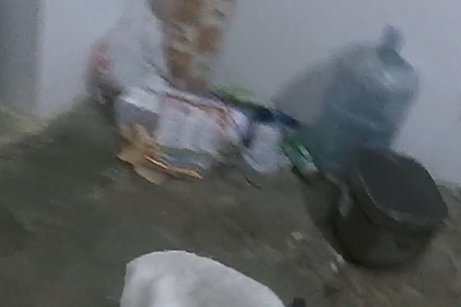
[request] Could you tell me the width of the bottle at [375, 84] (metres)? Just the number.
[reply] 0.25
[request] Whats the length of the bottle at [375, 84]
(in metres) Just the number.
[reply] 0.47
